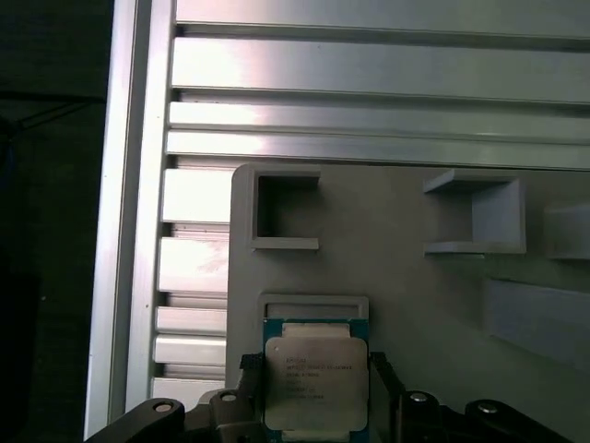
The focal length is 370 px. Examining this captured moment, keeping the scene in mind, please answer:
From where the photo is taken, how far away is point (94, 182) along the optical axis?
1057mm

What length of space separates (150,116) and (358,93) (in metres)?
0.123

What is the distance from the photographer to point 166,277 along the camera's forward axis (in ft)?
0.688

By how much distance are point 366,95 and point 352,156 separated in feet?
0.124

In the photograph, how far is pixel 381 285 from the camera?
0.201 m

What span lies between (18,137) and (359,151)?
48.25 inches

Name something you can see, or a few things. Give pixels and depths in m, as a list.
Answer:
- grey fixture plate (397, 276): 0.201 m
- cpu (316, 386): 0.149 m
- slatted aluminium table (369, 74): 0.216 m
- pocket (314, 305): 0.191 m

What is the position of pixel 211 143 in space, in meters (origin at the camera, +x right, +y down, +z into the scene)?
(-0.048, -0.048, 0.214)

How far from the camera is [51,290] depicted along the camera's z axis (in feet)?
3.391

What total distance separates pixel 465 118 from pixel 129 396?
252 millimetres

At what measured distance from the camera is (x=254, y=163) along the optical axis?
0.689ft

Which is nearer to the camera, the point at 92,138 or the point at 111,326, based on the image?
the point at 111,326

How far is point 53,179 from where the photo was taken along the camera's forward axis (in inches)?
41.66

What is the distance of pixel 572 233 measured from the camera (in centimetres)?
18.4

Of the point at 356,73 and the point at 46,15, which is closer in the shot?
the point at 356,73

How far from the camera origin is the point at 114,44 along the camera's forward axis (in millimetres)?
217

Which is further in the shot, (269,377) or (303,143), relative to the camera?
(303,143)

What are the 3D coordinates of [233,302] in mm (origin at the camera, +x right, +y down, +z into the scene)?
(-32, 42, 200)
